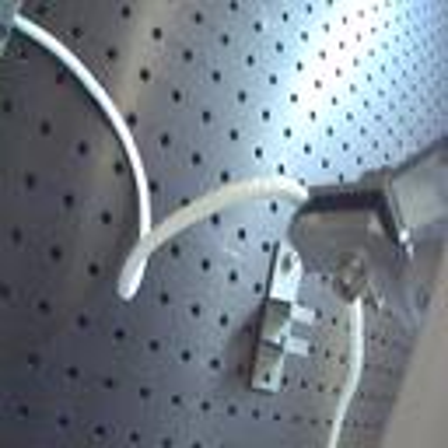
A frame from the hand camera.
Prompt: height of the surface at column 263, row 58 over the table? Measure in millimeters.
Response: ~0 mm.

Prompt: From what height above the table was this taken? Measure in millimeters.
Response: ~215 mm.

